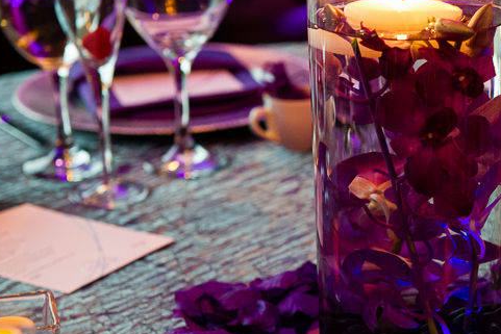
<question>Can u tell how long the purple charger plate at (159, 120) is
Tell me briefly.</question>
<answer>Maybe 0.309 meters.</answer>
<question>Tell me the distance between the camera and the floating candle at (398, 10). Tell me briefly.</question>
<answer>Estimated at 0.883 meters.</answer>
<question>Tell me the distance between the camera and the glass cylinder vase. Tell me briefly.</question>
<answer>Somewhere near 0.888 meters.</answer>
